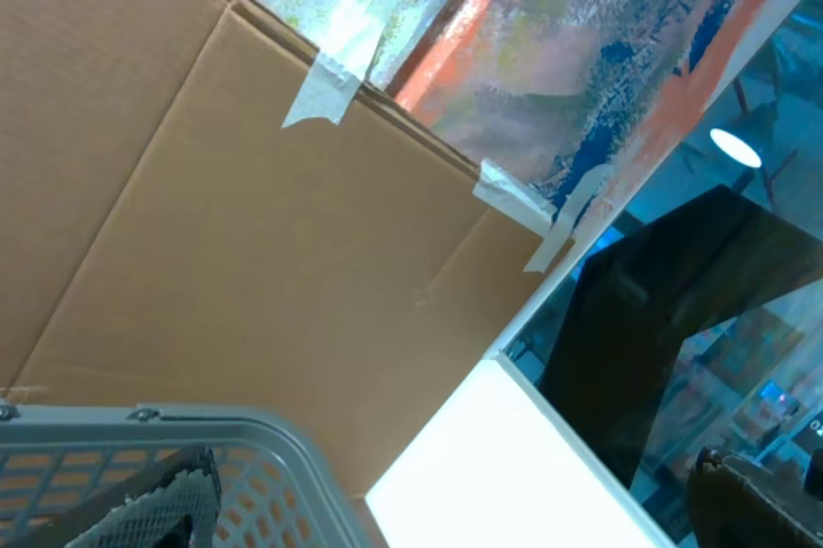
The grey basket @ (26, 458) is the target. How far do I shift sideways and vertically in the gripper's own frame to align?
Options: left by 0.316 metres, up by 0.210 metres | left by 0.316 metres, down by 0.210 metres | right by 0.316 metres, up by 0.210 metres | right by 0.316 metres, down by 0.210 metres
left by 0.316 metres, down by 0.210 metres
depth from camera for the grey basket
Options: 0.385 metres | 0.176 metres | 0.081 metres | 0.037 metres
0.385 metres
